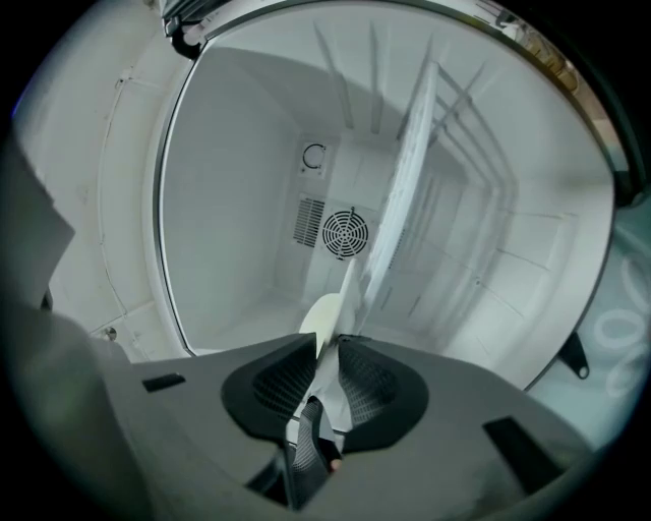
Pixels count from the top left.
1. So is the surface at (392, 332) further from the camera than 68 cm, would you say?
no
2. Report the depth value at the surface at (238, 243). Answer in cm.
Somewhere near 20.1 cm.
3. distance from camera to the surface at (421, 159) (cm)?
Around 7.1 cm.
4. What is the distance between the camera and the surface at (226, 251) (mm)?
Approximately 183 mm.
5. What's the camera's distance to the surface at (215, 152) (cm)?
It's about 11.7 cm away.
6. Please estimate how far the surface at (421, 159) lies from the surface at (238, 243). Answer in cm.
Close to 22.5 cm.
